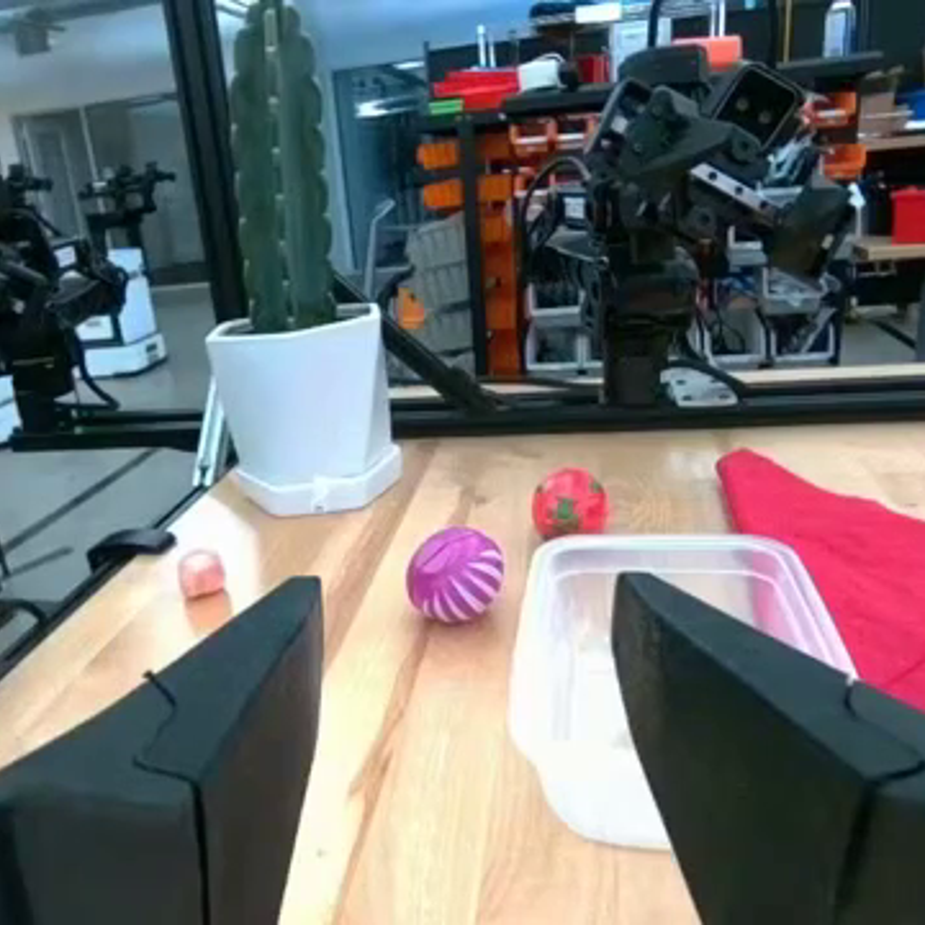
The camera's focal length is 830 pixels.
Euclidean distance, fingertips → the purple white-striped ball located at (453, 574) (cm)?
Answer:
33.7 centimetres
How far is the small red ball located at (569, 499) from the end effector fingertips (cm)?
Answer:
41.3 centimetres
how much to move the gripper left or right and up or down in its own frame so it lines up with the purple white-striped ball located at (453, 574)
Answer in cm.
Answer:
right by 2.5 centimetres, then down by 15.3 centimetres
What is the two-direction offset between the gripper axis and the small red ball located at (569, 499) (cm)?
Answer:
right by 10.1 centimetres, then down by 14.1 centimetres
